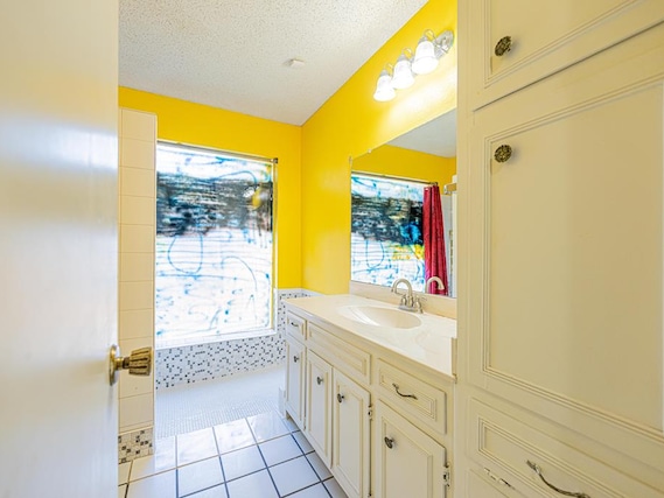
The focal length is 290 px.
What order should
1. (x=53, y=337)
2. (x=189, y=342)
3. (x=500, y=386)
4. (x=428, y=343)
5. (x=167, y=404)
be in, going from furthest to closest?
(x=189, y=342) > (x=167, y=404) > (x=428, y=343) > (x=500, y=386) > (x=53, y=337)

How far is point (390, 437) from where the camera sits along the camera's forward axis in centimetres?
106

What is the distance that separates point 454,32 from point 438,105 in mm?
326

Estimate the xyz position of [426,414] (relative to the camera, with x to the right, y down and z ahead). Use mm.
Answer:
(289, 509, 912)

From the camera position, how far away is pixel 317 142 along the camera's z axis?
278 cm

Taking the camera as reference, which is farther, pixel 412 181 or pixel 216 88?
pixel 216 88

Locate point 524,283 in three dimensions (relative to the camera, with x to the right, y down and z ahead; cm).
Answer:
(43, 8, 67)

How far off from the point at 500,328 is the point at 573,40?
24.4 inches

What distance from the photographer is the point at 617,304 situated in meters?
0.53

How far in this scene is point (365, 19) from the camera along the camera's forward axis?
1714 mm

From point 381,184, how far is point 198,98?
1.83 m

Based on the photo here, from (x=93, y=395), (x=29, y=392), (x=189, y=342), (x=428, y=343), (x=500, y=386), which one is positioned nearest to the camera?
(x=29, y=392)

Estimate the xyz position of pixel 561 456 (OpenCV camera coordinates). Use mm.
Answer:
(460, 416, 603)

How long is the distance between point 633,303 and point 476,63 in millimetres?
652

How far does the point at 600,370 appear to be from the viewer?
55 centimetres

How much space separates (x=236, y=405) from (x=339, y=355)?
1.34m

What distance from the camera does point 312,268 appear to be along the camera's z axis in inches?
113

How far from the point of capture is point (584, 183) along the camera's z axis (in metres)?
0.58

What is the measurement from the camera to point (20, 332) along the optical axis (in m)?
0.24

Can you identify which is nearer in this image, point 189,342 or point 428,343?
point 428,343

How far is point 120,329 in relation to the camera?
5.12 feet

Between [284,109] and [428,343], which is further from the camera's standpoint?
[284,109]

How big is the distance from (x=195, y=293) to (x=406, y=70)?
95.1 inches
